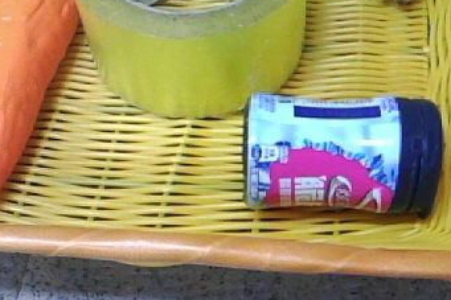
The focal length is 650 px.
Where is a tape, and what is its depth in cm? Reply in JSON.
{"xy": [191, 23], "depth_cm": 27.9}
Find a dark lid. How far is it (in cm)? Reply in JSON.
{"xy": [419, 156], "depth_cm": 25.4}
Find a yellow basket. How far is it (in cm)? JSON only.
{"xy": [233, 253], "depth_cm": 21.5}
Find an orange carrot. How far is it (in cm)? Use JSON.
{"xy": [13, 68], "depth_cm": 29.7}
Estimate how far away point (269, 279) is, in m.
0.283
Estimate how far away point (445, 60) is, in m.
0.323
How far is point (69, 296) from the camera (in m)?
0.279
